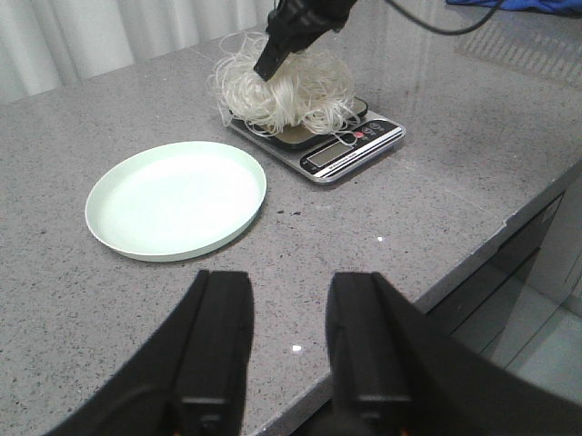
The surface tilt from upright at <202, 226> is 88 degrees.
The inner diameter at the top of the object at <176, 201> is 17 cm.
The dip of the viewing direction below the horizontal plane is 42 degrees.
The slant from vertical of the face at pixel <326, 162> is 86 degrees.
